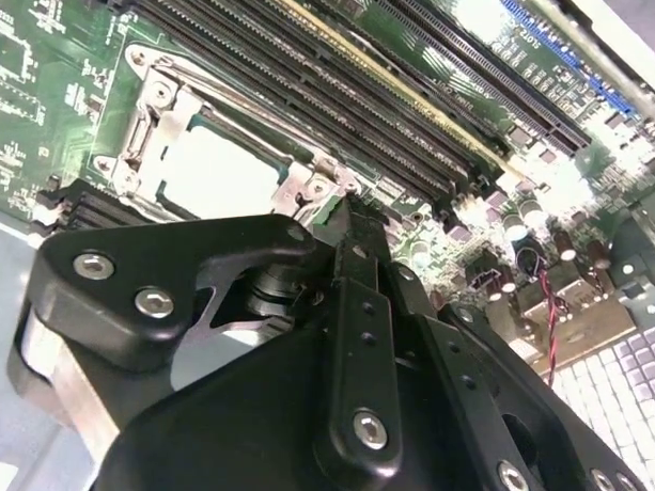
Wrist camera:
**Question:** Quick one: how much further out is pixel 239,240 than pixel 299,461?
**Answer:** 3.6 cm

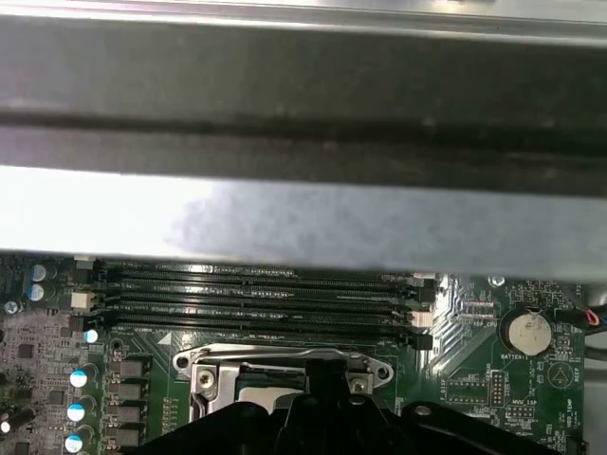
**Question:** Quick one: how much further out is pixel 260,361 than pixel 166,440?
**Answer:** 8.3 cm

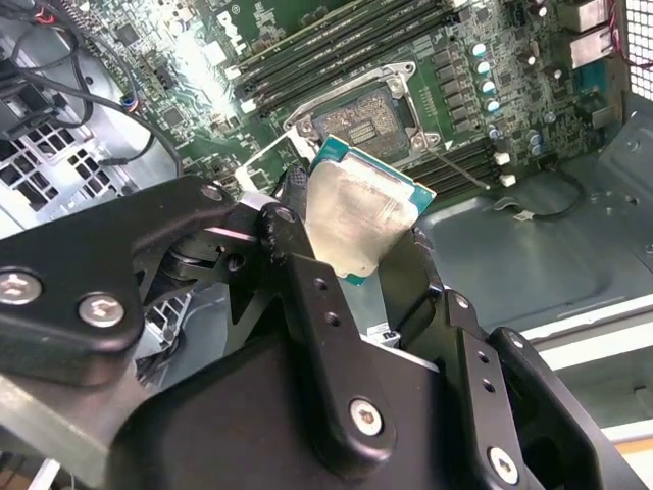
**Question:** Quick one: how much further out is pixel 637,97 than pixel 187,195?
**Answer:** 14.5 cm

